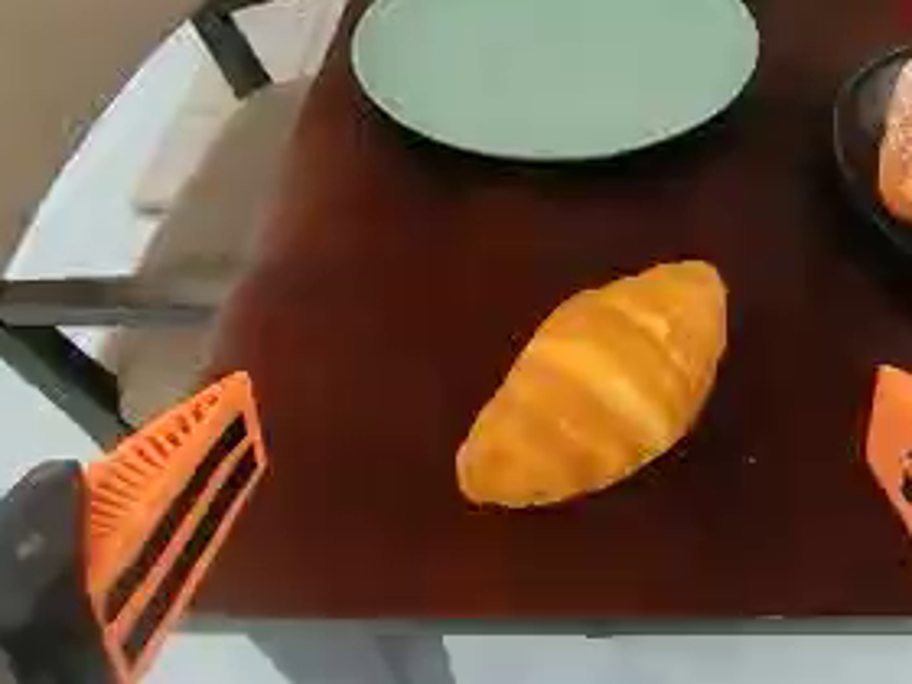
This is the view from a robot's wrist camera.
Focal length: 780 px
If this photo were cut into a left photo and a right photo, which one, right or left, would the golden croissant located at <610, 382> mostly be missing from?
left
Which image half, left or right, should the arm drop a lid in so it is on the other side from the golden croissant located at <610, 382>?
left
